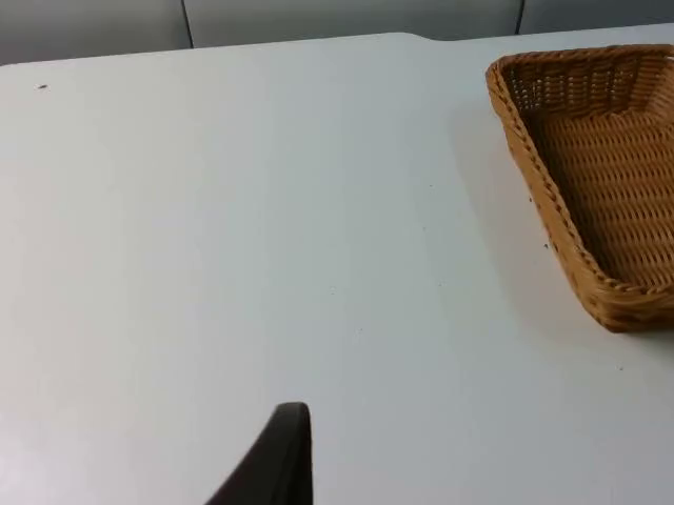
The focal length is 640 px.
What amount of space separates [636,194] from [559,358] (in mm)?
185

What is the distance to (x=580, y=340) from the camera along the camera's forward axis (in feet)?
1.533

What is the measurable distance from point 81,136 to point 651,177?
53.1 cm

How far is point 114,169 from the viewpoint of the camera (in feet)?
1.980

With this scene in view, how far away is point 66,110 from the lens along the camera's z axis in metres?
0.668

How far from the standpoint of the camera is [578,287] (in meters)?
0.470

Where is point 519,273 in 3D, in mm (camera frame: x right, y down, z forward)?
(141, 7, 509)

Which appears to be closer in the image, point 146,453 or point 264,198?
point 146,453

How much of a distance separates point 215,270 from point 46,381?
144mm

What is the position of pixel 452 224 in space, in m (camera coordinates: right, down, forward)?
(0.094, -0.034, 0.545)

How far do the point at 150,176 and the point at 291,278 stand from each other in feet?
0.606

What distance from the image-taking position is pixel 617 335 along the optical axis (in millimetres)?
469

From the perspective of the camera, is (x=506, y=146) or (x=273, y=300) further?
(x=506, y=146)

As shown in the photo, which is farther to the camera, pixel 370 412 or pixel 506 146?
pixel 506 146

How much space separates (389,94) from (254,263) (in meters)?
0.262

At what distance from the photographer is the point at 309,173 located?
59.4 cm

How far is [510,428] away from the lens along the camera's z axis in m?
0.424

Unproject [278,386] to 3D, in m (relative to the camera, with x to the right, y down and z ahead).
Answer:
(-0.043, 0.085, 0.449)

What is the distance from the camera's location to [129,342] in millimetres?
477

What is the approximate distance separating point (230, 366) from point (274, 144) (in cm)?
25.0

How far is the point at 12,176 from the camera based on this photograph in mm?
602
